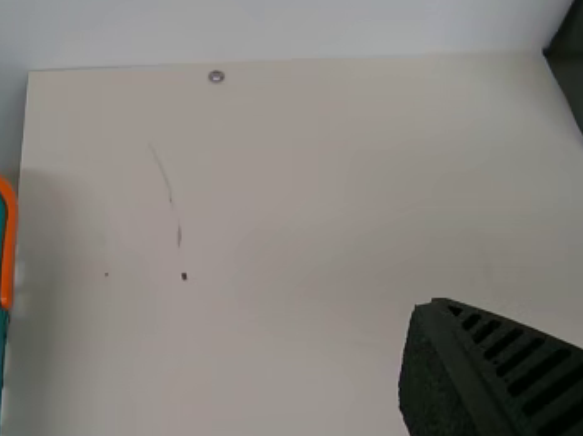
Out of point [270, 383] and point [328, 235], closest to the camera is point [270, 383].
Looking through the camera, point [338, 227] is about 52.4 cm away.
The distance from point [328, 235] to point [338, 227] is 1.2 cm.
Of point [550, 10] and point [164, 343], the more remote from the camera is point [550, 10].
Looking through the camera, point [77, 406] is about 41.5 cm away.
The distance from the camera to point [45, 318] is 44.7 cm.
